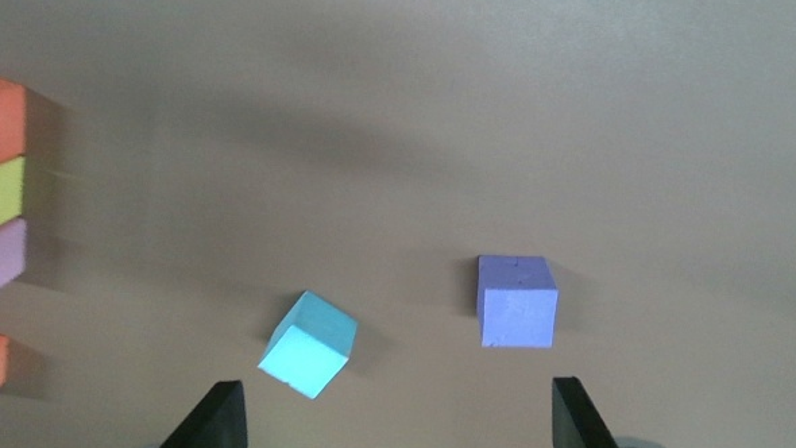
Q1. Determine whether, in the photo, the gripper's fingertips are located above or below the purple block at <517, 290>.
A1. Below

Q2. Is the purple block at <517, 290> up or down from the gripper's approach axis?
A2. down

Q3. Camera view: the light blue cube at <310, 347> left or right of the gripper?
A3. left

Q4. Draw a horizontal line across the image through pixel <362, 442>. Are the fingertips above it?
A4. Yes

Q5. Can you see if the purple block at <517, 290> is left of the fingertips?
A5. No

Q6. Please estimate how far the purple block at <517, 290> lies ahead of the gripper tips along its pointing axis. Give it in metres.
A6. 0.271

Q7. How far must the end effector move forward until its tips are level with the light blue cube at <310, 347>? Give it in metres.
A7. 0.290

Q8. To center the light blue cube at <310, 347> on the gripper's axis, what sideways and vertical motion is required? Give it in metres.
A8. 0.097 to the left, 0.110 down

